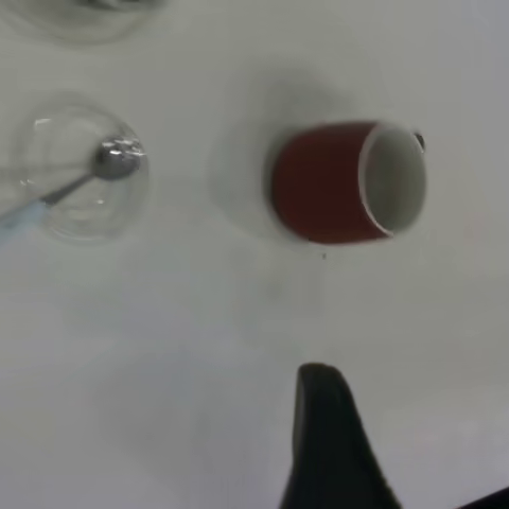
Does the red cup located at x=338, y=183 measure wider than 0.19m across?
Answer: no
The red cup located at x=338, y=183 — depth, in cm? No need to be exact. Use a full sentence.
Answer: The camera sees the red cup located at x=338, y=183 at a depth of 45cm.
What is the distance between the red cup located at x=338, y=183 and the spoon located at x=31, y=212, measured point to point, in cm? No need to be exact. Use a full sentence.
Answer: The real-world distance between the red cup located at x=338, y=183 and the spoon located at x=31, y=212 is approximately 21cm.
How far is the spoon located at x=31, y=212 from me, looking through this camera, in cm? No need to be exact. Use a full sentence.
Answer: The depth of the spoon located at x=31, y=212 is 39cm.
